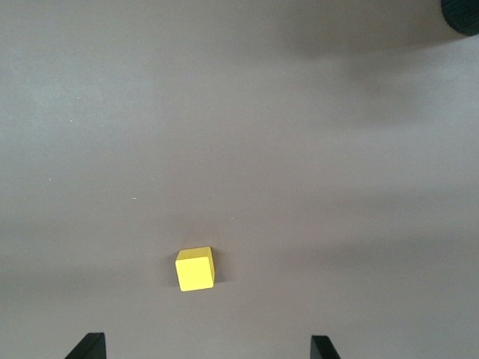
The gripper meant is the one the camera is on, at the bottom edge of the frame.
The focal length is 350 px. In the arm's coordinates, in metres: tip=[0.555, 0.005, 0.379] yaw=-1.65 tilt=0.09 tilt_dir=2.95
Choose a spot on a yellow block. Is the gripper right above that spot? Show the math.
Yellow block: at (194, 265)
Where the gripper would land: (227, 204)
Error right in the picture: about -0.047 m
Error up in the picture: about -0.078 m
Picture right, in the arm's axes = (cos(yaw), sin(yaw)) = (cos(-1.65), sin(-1.65)) = (-0.079, -0.997)
Picture up, in the arm's axes = (-sin(yaw), cos(yaw)) = (0.997, -0.079)
Move = error right * picture right + error up * picture up = -0.047 * (-0.079, -0.997) + (-0.078) * (0.997, -0.079) = (-0.074, 0.053) m
Goal = tip + move = (0.555, 0.005) + (-0.074, 0.053) = (0.481, 0.058) m
Distance to move = sqrt((-0.074)^2 + 0.053^2) = 0.091 m
Lined up (within 0.02 m)? 0.091 >= 0.02, so no
